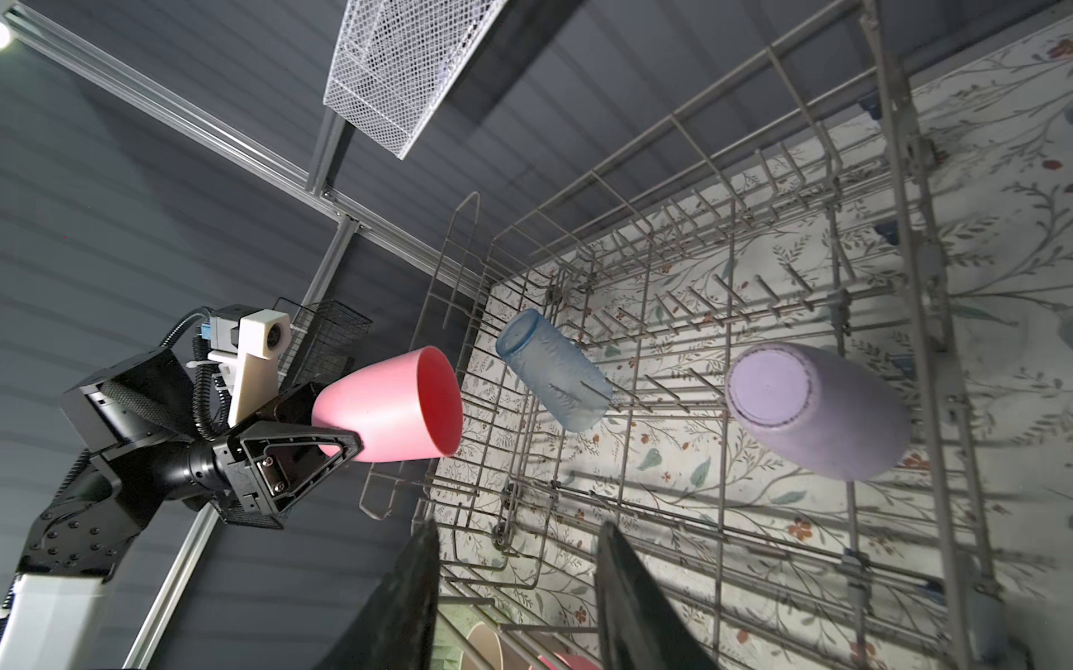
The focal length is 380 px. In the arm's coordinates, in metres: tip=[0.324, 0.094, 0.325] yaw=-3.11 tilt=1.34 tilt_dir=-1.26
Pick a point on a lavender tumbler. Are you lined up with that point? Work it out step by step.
Lavender tumbler: at (806, 401)
Going straight down, the gripper lands at: (894, 645)
Error right in the picture: about 0.047 m (measured in the arm's xy plane; from this camera angle, the point appears left of the landing spot)
Error up in the picture: about 0.083 m
Picture right, in the arm's axes = (cos(yaw), sin(yaw)) = (cos(-3.11), sin(-3.11)) = (-1.000, -0.032)
Picture up, in the arm's axes = (-sin(yaw), cos(yaw)) = (0.032, -1.000)
Move = error right * picture right + error up * picture up = 0.047 * (-1.000, -0.032) + 0.083 * (0.032, -1.000) = (-0.044, -0.085) m
Goal = tip + move = (0.324, 0.094) + (-0.044, -0.085) = (0.280, 0.009) m
Length of the move = sqrt((-0.044)^2 + (-0.085)^2) = 0.096 m
Lined up (within 0.02 m)? 0.096 >= 0.02, so no
